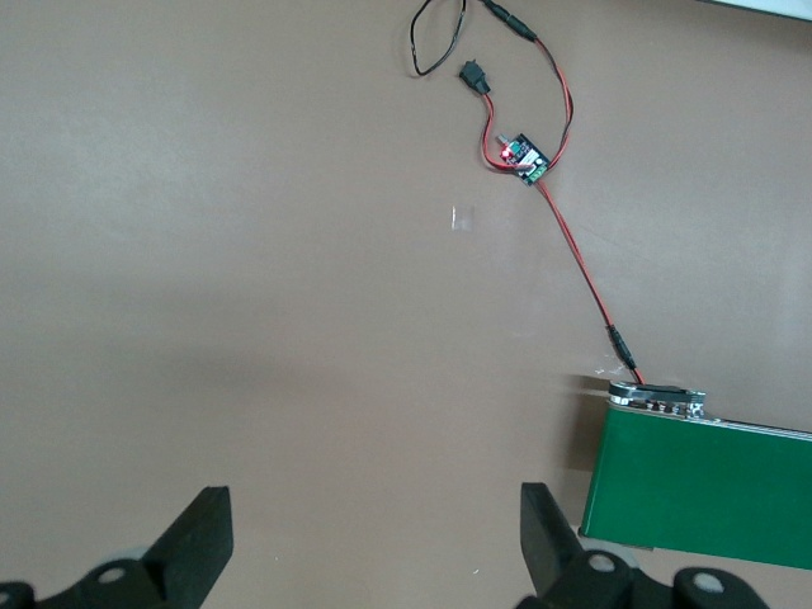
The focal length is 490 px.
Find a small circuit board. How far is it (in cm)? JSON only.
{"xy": [520, 151], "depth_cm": 55.2}
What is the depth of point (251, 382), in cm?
58.3
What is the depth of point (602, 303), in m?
0.580
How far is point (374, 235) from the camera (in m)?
0.566
